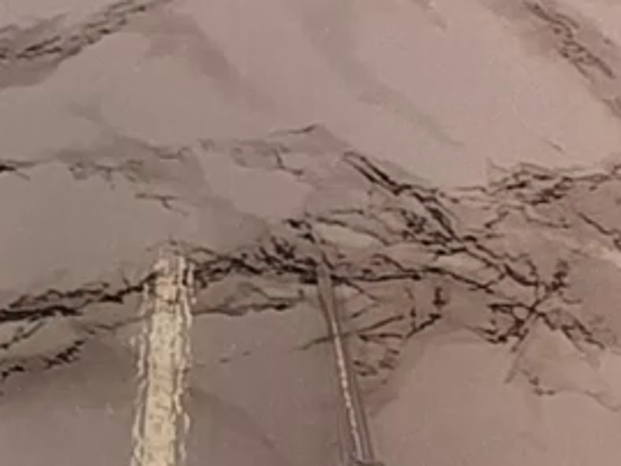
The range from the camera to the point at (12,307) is 22 centimeters.
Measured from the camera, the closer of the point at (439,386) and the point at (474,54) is the point at (439,386).
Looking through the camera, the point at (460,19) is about 28 centimeters away.
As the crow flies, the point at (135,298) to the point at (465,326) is 10 centimeters.
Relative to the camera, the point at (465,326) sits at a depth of 23 centimeters.
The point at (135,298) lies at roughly 22 centimeters from the camera.
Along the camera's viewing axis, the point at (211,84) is 26 centimeters out.
